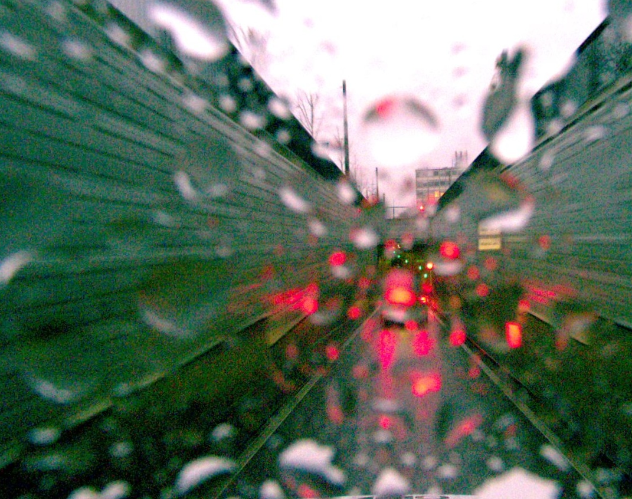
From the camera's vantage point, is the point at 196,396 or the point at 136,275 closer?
the point at 136,275

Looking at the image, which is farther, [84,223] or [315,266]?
[315,266]

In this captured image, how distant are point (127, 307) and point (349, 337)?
36.6 feet

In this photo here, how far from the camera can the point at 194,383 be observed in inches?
228

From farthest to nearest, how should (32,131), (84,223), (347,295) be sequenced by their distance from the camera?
(347,295) → (84,223) → (32,131)

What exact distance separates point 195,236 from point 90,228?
6.50 feet

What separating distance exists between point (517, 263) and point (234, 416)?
32.8 ft

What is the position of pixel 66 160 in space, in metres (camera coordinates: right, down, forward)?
(-1.56, -0.55, 3.98)

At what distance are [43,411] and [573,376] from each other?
6924 millimetres

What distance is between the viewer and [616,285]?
22.1ft

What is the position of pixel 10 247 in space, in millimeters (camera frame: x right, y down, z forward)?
(-1627, 0, 3386)

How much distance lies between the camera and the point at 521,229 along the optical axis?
1444 centimetres

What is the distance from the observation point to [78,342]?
394 cm

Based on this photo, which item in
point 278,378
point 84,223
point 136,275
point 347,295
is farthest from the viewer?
point 347,295

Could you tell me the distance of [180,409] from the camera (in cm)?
552

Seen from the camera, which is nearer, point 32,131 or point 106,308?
point 32,131

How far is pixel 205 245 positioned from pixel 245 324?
181 cm

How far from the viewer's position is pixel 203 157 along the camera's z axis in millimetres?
6561

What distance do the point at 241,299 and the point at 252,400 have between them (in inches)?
52.1

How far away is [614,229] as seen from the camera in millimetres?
6717

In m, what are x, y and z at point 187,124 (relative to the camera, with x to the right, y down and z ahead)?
(-1.25, -1.23, 6.11)

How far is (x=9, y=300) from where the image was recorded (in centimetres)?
336

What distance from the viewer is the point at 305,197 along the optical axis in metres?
13.5
